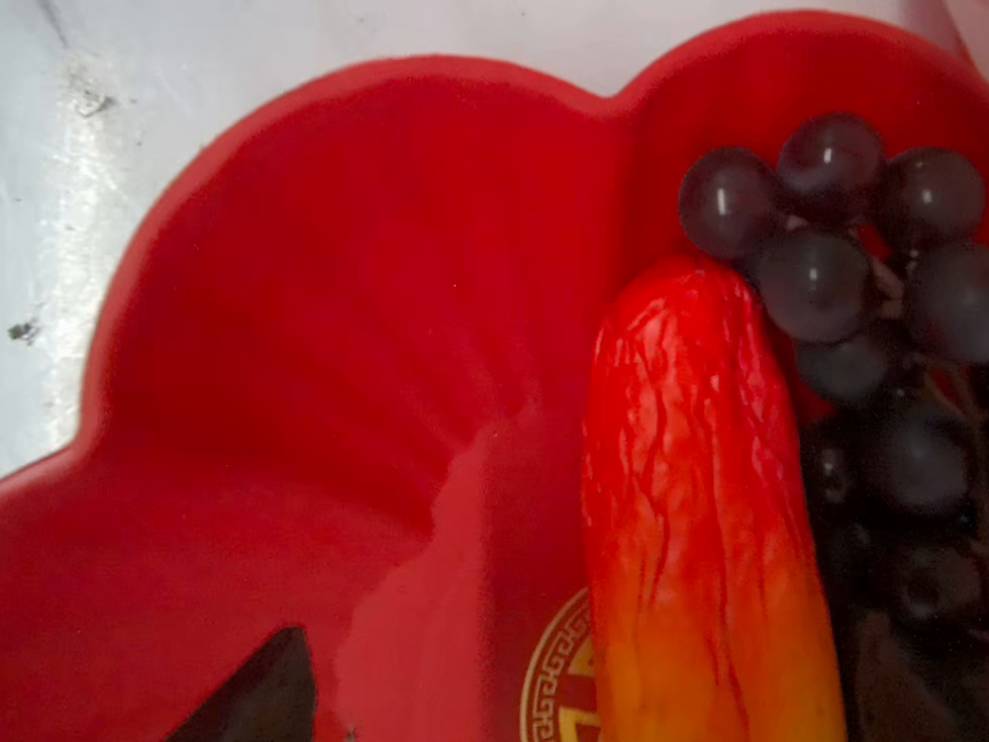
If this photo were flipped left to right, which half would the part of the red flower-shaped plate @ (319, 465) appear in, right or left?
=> Right.
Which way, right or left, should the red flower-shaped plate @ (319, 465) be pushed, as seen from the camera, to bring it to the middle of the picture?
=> Right.
